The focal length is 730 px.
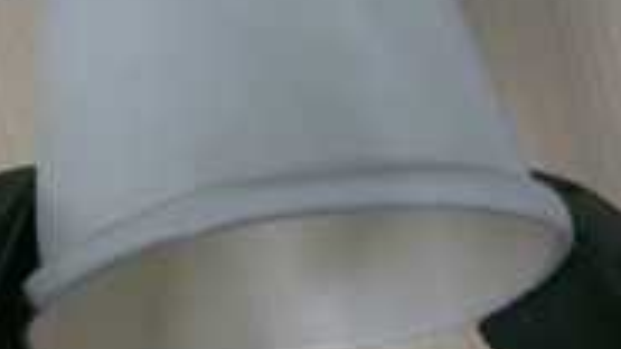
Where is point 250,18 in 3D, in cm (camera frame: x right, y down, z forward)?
(-0.5, -1.3, 6.3)

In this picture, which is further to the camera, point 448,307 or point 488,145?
point 448,307

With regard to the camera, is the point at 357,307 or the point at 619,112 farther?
the point at 619,112

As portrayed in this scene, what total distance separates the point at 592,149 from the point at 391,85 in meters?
0.113

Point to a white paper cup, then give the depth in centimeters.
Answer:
[270,78], 6.0 centimeters

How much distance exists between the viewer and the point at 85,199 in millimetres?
61

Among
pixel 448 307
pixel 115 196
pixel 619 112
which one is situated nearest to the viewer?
pixel 115 196

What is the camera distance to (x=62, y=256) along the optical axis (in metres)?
0.062

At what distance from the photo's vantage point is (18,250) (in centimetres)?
7.4

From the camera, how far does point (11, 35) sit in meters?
0.173

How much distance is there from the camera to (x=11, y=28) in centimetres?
17.3

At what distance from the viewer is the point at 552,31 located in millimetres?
158

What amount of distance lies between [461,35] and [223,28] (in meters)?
0.024

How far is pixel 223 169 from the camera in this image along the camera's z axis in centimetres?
5.6

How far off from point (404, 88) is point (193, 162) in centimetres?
1.9

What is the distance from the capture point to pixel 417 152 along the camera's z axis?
0.060 meters

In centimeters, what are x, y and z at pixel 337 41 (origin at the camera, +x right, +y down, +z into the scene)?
(0.2, -1.1, 6.3)
